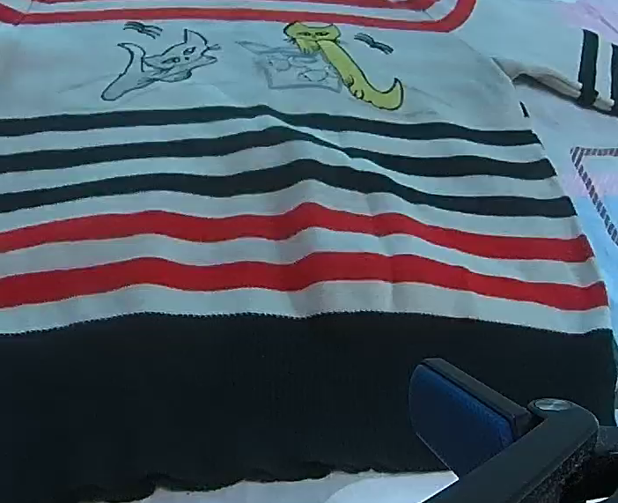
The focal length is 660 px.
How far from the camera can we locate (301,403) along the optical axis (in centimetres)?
31.6

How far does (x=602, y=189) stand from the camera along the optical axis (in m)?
0.49

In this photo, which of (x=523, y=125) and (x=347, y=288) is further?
(x=523, y=125)

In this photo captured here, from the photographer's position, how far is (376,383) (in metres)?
0.33

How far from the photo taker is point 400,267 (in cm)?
37.7

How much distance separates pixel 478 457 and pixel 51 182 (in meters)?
0.32

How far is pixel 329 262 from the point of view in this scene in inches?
14.44

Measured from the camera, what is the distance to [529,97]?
1.795 ft

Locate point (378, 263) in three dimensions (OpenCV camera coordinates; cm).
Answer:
(3.9, 0.7, 37.4)

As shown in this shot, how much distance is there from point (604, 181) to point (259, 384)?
1.131 feet

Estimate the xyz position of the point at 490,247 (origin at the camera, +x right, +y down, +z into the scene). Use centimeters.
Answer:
(11.8, -0.2, 41.7)

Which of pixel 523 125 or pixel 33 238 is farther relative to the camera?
pixel 523 125

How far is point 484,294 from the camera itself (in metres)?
0.39

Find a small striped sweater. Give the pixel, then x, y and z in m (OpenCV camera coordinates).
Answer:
(246, 180), at (-0.038, -0.043, 0.399)

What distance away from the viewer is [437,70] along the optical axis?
52.5 centimetres

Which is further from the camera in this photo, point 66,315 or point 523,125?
point 523,125

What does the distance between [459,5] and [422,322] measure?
384 millimetres

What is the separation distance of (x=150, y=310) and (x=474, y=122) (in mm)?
297
